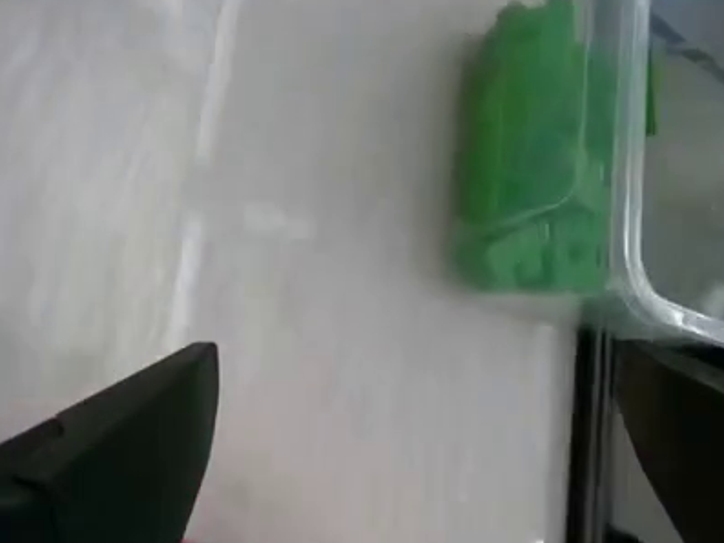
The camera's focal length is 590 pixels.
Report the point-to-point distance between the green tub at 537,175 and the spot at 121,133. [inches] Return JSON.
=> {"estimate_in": 9.3}
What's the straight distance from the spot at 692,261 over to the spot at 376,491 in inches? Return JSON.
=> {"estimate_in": 10.8}
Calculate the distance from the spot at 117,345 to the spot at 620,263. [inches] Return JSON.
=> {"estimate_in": 9.6}
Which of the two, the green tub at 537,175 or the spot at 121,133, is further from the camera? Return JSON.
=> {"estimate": "green tub at 537,175"}
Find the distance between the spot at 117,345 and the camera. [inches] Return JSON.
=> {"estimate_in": 11.3}
